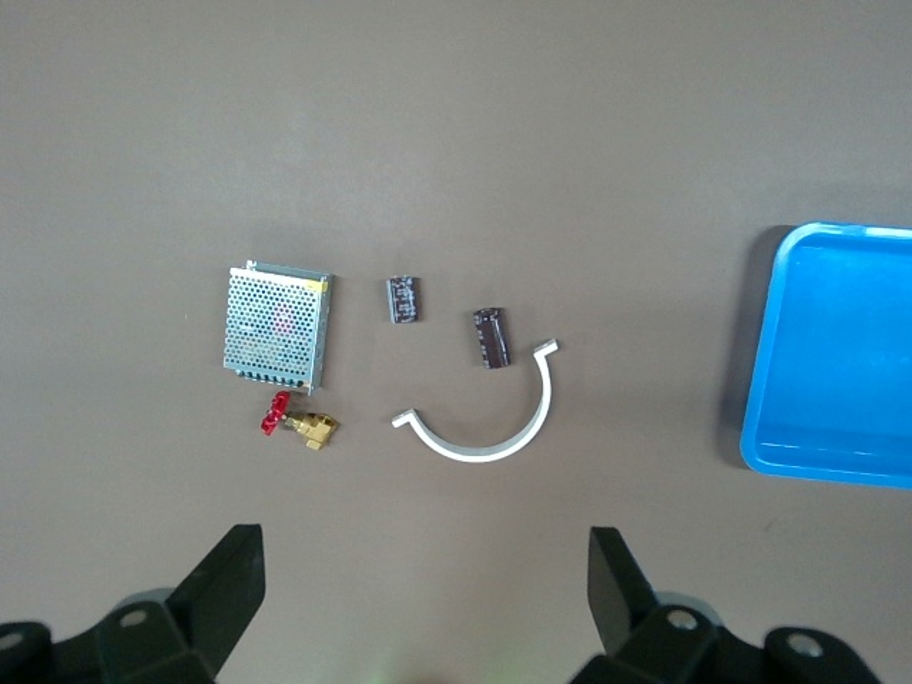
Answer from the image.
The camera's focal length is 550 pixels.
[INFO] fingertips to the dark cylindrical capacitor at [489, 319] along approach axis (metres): 0.42
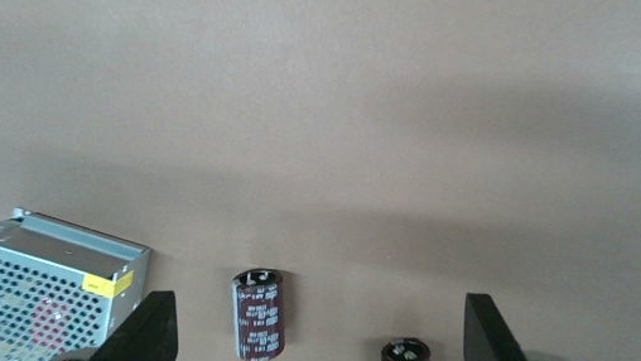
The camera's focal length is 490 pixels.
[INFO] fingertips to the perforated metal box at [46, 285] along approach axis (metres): 0.12
